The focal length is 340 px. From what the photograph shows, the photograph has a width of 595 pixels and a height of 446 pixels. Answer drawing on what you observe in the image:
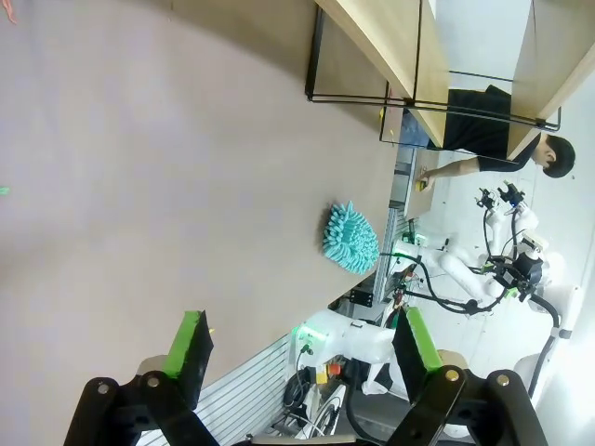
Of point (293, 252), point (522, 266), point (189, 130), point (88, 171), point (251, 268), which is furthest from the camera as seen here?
point (522, 266)

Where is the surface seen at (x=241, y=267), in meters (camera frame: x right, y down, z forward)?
(-0.073, 0.051, 0.432)

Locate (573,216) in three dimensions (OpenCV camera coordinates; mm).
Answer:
(2290, -91, 2132)

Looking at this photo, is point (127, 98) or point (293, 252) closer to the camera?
point (127, 98)

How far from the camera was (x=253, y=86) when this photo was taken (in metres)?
0.374

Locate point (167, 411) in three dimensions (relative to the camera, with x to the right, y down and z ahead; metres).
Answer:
(-0.036, 0.051, 0.080)

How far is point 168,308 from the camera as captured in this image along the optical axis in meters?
0.330

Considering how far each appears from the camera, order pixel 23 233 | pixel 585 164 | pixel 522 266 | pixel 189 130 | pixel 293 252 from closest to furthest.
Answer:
pixel 23 233 < pixel 189 130 < pixel 293 252 < pixel 522 266 < pixel 585 164

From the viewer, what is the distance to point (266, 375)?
2.828 ft

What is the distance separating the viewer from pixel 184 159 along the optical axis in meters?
0.312

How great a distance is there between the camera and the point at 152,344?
31.6cm

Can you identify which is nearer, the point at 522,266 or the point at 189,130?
the point at 189,130

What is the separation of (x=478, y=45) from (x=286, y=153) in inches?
95.68

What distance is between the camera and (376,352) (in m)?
0.877

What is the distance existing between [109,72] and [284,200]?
31.6cm

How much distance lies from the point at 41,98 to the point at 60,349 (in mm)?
199

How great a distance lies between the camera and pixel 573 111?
2.025 meters

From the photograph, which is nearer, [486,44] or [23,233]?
[23,233]

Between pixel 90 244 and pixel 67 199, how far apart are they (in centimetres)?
4.4

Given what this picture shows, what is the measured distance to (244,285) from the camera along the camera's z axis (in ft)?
1.462

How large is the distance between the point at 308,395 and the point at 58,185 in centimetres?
109.5

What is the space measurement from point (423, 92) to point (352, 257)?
0.392m

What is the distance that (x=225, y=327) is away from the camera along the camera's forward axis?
0.425m
